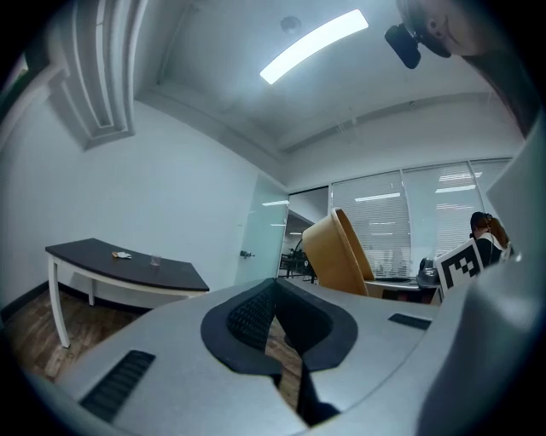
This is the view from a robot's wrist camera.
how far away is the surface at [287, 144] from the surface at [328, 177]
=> 1.36 m.
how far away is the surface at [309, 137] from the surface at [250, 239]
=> 2.80 m.
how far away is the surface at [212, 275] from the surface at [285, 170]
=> 2.98 m.
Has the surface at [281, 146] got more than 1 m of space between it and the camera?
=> Yes.
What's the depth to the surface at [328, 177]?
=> 2.47 m.
